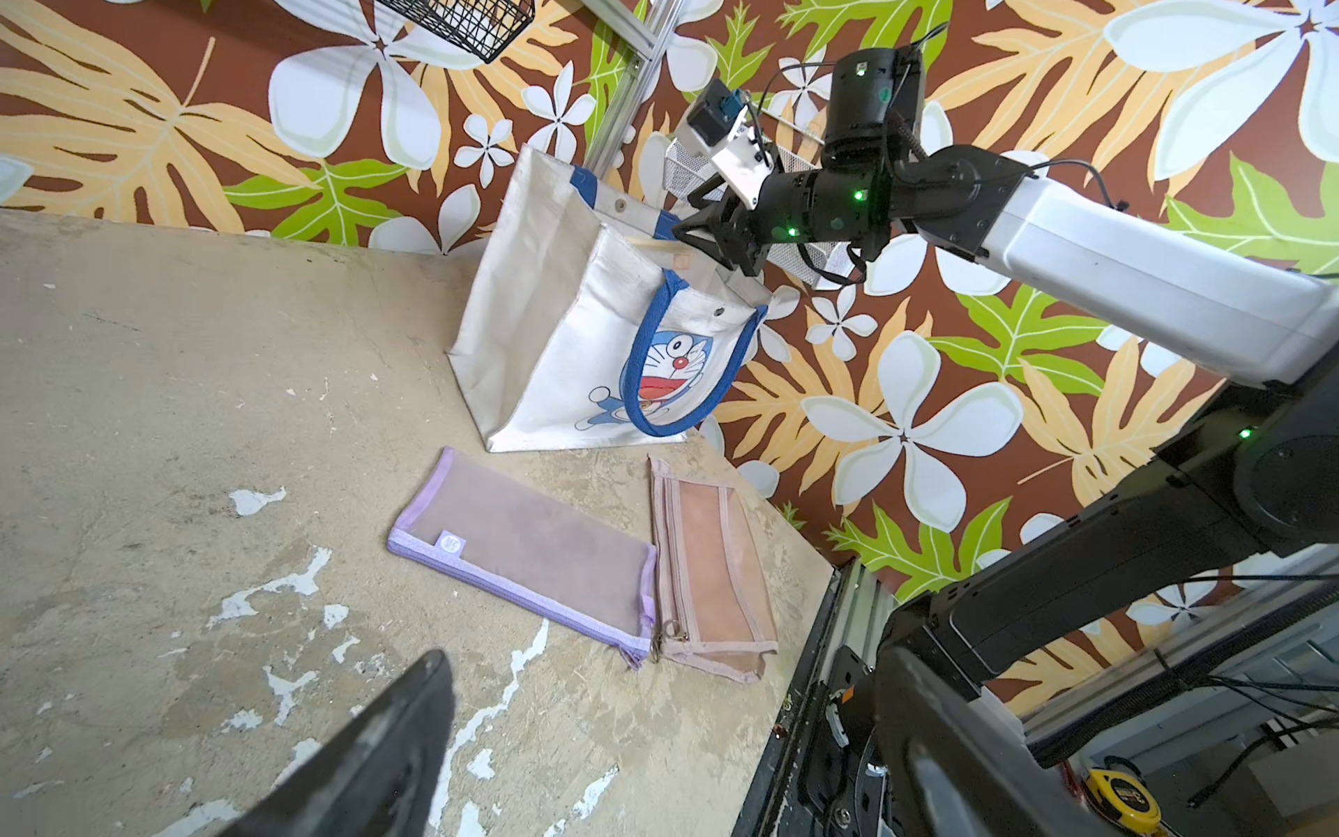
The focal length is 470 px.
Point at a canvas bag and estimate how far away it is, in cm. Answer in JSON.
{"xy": [602, 312], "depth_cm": 42.8}
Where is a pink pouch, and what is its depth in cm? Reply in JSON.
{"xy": [713, 614], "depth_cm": 44.6}
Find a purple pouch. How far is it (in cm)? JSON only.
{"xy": [481, 527], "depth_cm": 40.1}
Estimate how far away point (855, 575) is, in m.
0.69
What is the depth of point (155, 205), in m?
0.45
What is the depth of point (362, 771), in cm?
6.7
